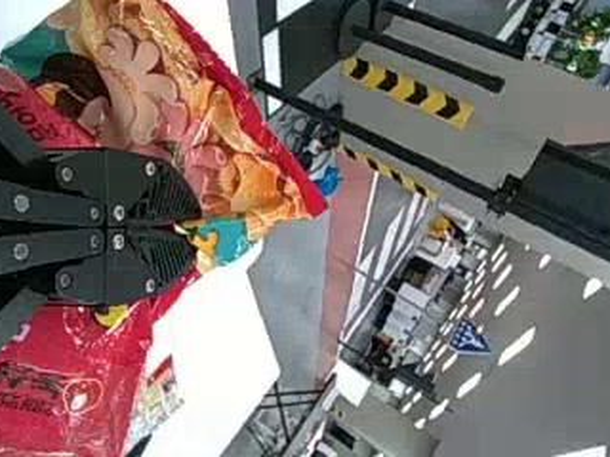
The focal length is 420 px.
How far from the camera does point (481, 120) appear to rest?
211.9 cm

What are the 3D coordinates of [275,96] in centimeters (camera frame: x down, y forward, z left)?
(-57.2, 178.7, 12.5)

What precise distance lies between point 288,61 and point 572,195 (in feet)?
4.423

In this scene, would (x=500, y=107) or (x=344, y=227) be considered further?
(x=344, y=227)

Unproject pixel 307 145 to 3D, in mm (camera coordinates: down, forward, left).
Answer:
(-496, 2473, -20)

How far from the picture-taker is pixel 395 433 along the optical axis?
320.07 inches

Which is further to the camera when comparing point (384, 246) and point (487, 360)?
point (487, 360)

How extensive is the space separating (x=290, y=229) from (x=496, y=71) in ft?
5.616

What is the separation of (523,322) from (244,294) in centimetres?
783.8

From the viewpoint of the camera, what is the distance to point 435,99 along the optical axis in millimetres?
2188

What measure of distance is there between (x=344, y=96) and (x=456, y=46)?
87.6 cm

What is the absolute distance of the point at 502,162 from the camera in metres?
2.175

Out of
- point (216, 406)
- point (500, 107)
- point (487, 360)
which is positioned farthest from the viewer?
point (487, 360)

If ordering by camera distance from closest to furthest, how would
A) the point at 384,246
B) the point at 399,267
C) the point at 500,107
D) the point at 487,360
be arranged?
the point at 500,107 → the point at 384,246 → the point at 487,360 → the point at 399,267

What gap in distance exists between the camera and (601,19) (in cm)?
816.8

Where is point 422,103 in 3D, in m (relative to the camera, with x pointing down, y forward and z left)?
(-0.684, 2.220, -0.642)

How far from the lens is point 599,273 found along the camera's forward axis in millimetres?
2228

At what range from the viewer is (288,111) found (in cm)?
217.9

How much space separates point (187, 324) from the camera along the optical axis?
810 mm

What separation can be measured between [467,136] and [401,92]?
0.439 meters

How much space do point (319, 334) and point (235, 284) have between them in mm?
5247

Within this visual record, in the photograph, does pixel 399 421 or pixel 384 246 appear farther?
pixel 399 421

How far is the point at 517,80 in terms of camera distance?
2341 mm
